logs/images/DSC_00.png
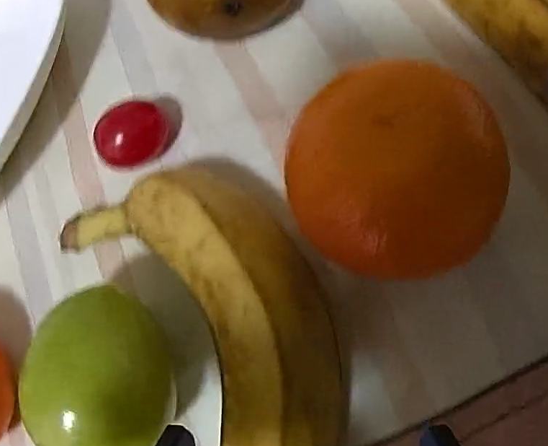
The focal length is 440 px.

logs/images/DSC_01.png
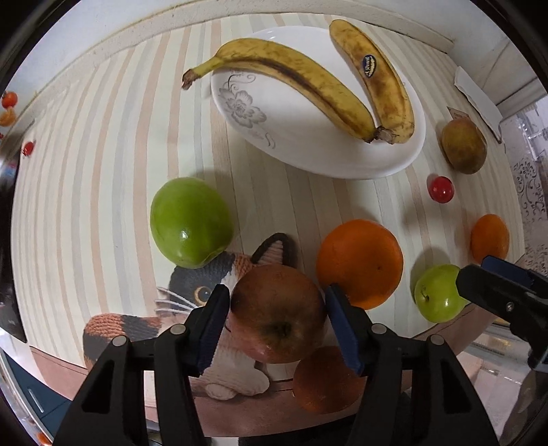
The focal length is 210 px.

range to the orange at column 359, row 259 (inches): 4.4
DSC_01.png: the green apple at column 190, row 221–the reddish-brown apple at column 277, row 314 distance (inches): 2.7
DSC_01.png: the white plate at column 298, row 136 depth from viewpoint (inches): 6.3
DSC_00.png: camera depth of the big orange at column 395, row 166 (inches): 4.9
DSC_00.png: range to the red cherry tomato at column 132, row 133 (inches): 6.9
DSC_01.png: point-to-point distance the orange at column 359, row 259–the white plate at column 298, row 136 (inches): 4.3
